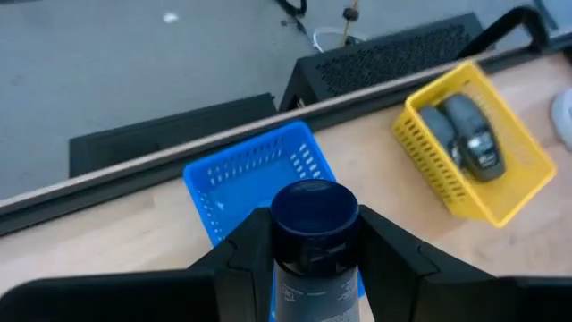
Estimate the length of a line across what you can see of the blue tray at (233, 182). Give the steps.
Real span ~ 11.4 cm
Edge pixels: (196, 208), (317, 144)
Apparent span = sqrt((317 - 196)**2 + (208 - 144)**2) = 137 px
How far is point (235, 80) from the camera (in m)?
1.250
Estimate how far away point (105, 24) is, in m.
1.196
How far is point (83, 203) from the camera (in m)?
0.246
